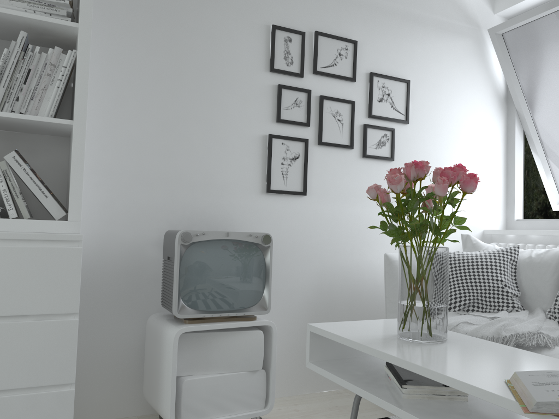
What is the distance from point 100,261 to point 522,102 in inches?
110

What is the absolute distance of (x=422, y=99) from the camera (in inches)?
118

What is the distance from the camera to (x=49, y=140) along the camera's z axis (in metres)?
2.07

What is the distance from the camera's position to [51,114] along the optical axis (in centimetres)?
183

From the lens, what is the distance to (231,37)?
8.04 ft

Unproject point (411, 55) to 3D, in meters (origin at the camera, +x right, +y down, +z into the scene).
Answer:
(0.81, -0.94, 2.97)

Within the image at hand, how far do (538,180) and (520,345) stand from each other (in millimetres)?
6705

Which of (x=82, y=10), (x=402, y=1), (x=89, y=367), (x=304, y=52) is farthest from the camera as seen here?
(x=402, y=1)

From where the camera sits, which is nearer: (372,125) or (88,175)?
(88,175)

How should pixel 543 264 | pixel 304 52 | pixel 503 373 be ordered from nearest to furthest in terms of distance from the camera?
pixel 503 373
pixel 543 264
pixel 304 52

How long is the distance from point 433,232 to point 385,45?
166 cm

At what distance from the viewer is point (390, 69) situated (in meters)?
2.89

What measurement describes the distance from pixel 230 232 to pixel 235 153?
58 centimetres

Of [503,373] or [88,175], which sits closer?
[503,373]

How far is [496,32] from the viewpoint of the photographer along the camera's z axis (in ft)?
10.2

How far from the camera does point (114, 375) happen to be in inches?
85.0

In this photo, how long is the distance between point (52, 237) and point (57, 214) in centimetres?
17

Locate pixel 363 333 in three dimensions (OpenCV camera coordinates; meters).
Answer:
(0.29, 0.43, 1.67)

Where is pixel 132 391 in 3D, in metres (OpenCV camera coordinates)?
(-0.66, 0.83, 2.19)

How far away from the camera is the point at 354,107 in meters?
2.75

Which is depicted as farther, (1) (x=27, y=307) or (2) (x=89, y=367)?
(2) (x=89, y=367)

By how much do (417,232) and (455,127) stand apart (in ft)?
5.54

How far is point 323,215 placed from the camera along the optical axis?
2.66 meters
